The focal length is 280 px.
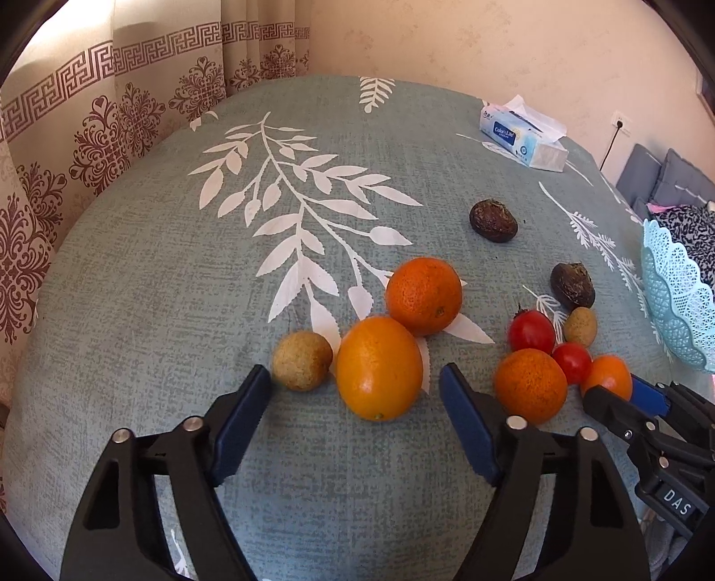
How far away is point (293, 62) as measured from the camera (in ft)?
1.751

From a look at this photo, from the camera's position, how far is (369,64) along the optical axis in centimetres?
78.1

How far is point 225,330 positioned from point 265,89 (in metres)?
0.461

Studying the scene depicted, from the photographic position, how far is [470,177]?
24.4 centimetres

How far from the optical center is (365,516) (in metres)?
0.086

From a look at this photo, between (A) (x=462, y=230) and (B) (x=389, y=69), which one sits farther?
(B) (x=389, y=69)

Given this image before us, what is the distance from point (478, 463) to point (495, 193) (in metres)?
0.246

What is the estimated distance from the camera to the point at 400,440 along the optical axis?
0.107 m

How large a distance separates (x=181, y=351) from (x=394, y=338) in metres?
0.107

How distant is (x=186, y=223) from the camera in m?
0.172

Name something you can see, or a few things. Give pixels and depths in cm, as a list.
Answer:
- bigger orange (379, 367): 9.8 cm

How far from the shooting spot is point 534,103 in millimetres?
776

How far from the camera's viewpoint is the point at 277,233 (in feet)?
0.578

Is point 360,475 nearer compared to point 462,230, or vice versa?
point 360,475

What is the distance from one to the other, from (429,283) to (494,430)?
71 mm

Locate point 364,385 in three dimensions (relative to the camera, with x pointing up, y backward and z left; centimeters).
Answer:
(-3.3, -9.6, -0.4)

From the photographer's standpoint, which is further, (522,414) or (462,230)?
(462,230)

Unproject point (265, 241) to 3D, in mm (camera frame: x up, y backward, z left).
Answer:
(35, -171, 58)
